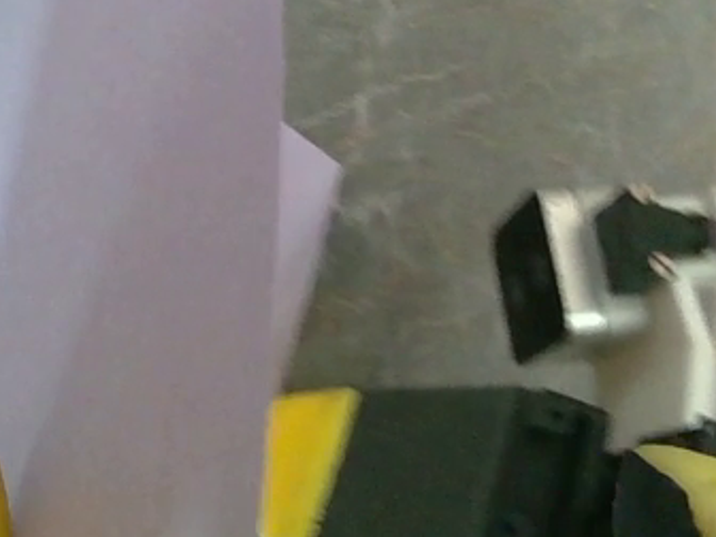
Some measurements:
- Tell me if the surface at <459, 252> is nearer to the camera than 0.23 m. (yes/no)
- No
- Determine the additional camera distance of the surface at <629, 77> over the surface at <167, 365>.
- Around 0.321 m
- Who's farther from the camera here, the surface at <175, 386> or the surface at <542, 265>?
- The surface at <542, 265>
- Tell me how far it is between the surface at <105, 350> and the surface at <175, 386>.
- Around 0.011 m
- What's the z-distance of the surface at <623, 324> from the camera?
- Around 0.206 m
